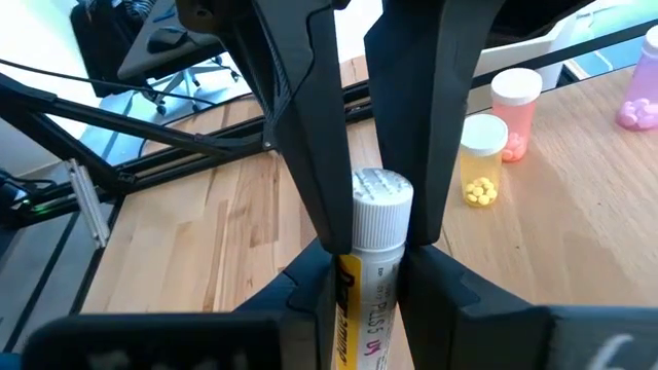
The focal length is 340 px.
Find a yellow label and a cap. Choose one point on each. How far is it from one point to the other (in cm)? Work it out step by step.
Yellow label: pixel (348, 294), depth ≈ 9.2 cm
Cap: pixel (382, 190), depth ≈ 8.3 cm
Difference in the image plane ≈ 3.0 cm
Depth difference = 9.2 - 8.3 = 0.9 cm
Straight-line distance = sqrt(difference in the image plane^2 + depth difference^2) = sqrt(3.0^2 + 0.9^2) = 3.1 cm
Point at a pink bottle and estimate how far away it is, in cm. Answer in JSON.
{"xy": [517, 81], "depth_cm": 19.6}
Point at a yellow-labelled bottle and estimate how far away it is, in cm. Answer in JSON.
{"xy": [485, 127], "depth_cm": 18.2}
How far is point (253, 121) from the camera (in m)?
0.590
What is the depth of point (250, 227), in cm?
47.2
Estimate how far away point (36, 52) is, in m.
2.525
